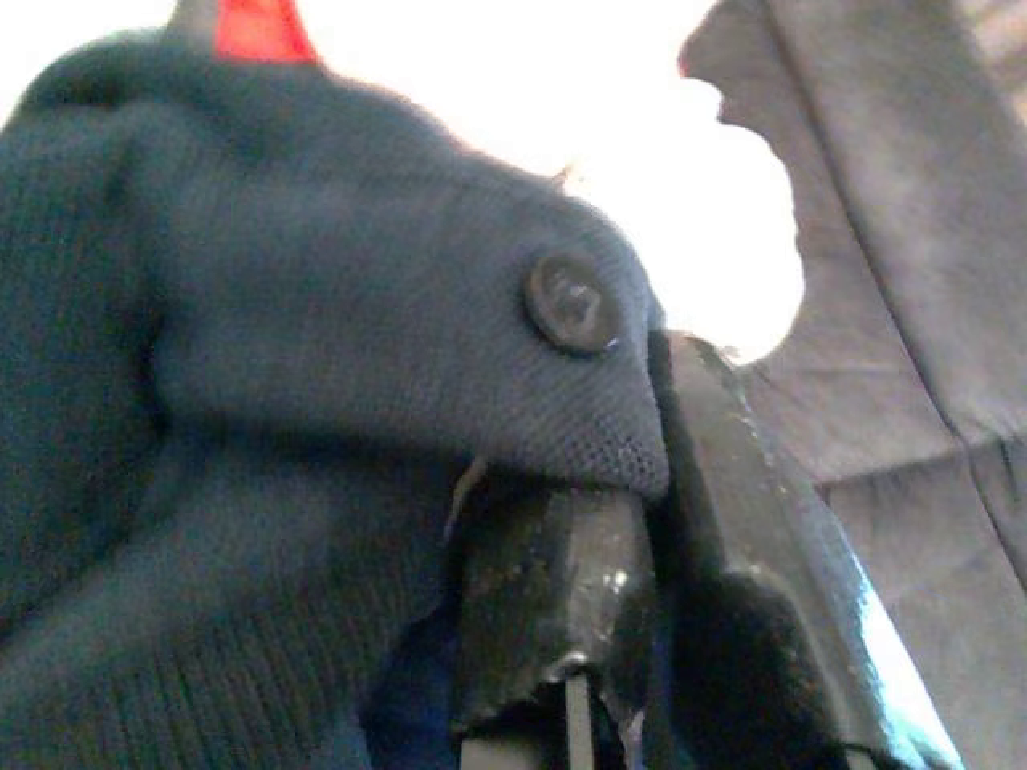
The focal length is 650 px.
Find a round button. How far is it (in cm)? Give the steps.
Position in the image: (572, 302)
Edge pixels: (537, 260), (605, 350)
Size in pixels = √((605 - 537)² + (350 - 260)²) = 113 px
Real size ≈ 1.1 cm
Depth = focal length · real size / size in pixels = 650 · 1.1 / 113 = 6.3 cm
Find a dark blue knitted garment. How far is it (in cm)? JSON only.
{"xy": [321, 353], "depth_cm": 6.3}
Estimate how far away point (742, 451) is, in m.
0.062
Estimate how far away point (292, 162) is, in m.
0.070
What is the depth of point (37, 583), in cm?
6.6
